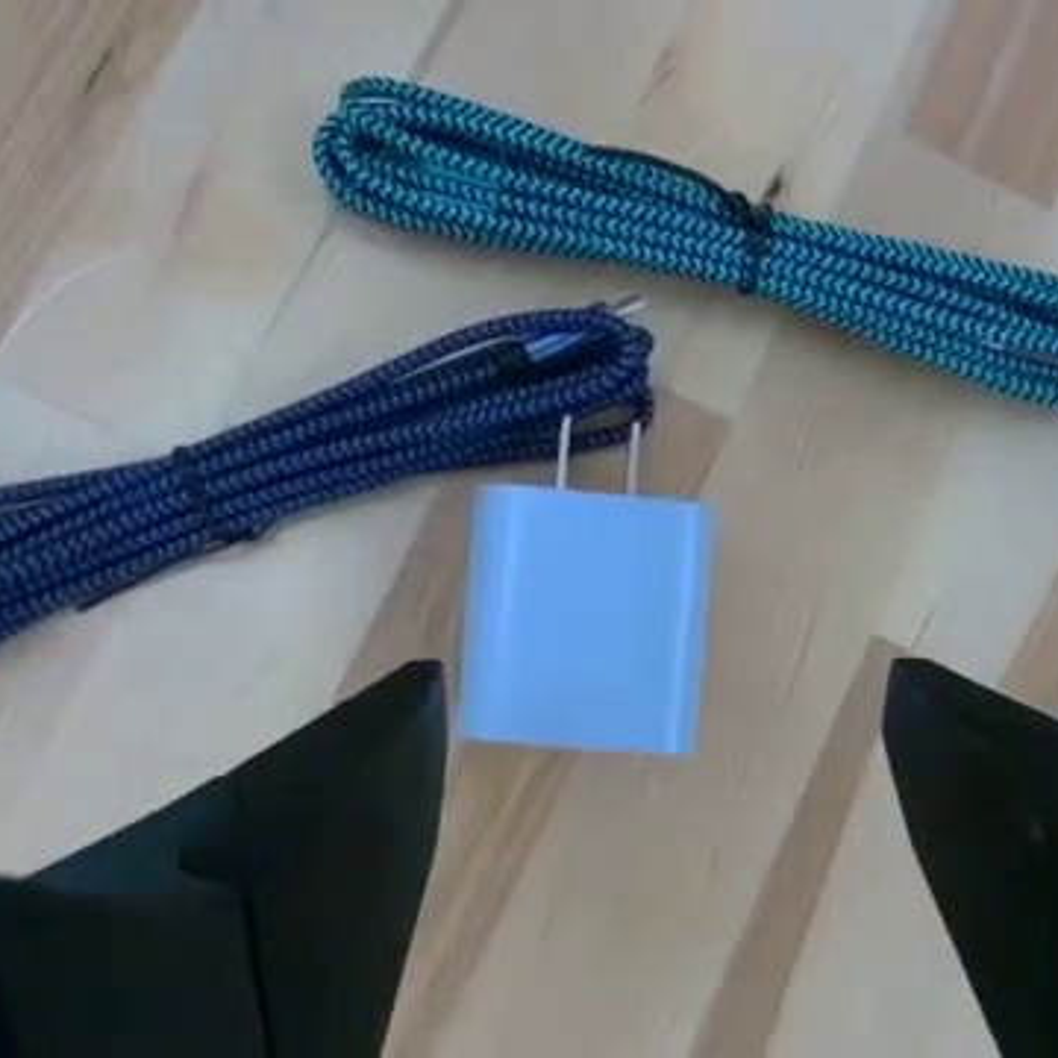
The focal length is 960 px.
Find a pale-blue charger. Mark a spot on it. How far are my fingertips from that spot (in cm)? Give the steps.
Where the fingertips would meet: pixel (677, 705), depth ≈ 11.0 cm
Pale-blue charger: pixel (583, 615), depth ≈ 16.2 cm
Ahead = object depth - fingertip depth = 16.2 - 11.0 = 5.2 cm
Right of the fingertips ≈ -1.1 cm
Down from the fingertips ≈ -0.6 cm
Straight-line distance = √(ahead² + right² + down²) = √(5.2² + (-1.1)² + (-0.6)²) = 5.3 cm
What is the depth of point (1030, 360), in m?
0.190
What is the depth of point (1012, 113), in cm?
20.4
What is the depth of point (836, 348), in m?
0.195
